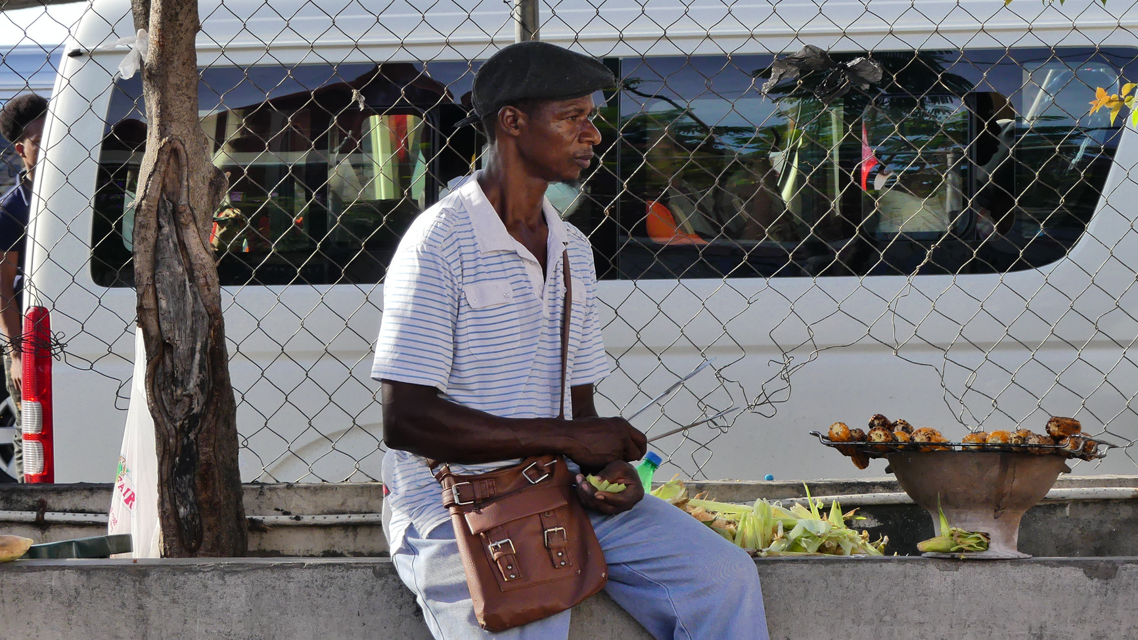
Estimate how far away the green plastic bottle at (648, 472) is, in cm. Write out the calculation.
Endpoints: (657, 454), (643, 488)
Physical size: about 9.8 cm
Apparent size = sqrt((657 - 643)^2 + (488 - 454)^2) = 37 px
Focal length: about 2130 px
Depth = focal length * physical size / apparent size = 2130 * 9.8 / 37 = 564.2 cm
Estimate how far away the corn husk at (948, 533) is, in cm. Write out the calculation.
Endpoints: (916, 544), (989, 544)
Physical size: about 16.8 cm
Apparent size = 989 - 916 = 73 px
Depth = focal length * physical size / apparent size = 2130 * 16.8 / 73 = 490.2 cm
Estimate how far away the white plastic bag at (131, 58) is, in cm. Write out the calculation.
Endpoints: (145, 30), (123, 79)
Physical size: about 14.4 cm
Apparent size = sqrt((145 - 123)^2 + (79 - 30)^2) = 54 px
Depth = focal length * physical size / apparent size = 2130 * 14.4 / 54 = 568.0 cm
